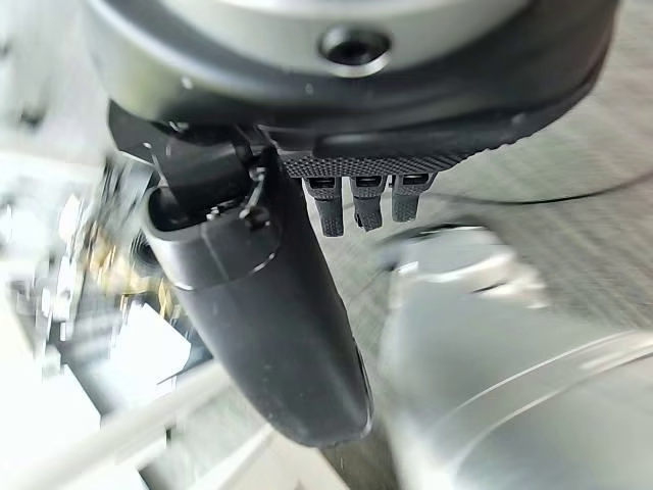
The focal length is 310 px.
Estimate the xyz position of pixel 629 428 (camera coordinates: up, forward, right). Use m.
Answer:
(-0.083, 0.146, 0.147)

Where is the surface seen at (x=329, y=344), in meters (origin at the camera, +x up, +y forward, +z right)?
(-0.021, 0.074, 0.001)

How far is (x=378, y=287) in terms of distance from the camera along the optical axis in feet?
2.070

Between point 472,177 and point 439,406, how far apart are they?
498 mm

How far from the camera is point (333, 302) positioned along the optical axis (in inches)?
3.00

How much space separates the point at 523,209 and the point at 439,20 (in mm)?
599

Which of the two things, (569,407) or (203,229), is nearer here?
(203,229)

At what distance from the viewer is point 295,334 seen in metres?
0.069

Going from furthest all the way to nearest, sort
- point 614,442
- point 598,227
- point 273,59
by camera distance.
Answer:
point 598,227 > point 614,442 > point 273,59

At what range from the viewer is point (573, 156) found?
1.665 feet

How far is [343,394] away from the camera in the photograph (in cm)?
8.1

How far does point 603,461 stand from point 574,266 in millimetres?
484

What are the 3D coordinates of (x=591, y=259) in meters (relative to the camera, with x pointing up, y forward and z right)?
(-0.006, 0.510, 0.441)

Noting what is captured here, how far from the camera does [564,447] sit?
0.150 meters

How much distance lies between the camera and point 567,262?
520 millimetres

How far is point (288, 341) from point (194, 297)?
0.073ft

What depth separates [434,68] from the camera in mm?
42

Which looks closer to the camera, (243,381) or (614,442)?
(243,381)

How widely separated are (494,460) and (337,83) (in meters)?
0.199

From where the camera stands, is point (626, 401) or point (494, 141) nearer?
point (494, 141)

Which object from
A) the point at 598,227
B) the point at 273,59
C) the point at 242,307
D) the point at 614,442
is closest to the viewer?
the point at 273,59

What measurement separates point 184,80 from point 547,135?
2.101 ft

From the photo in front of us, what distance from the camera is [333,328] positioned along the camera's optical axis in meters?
0.075
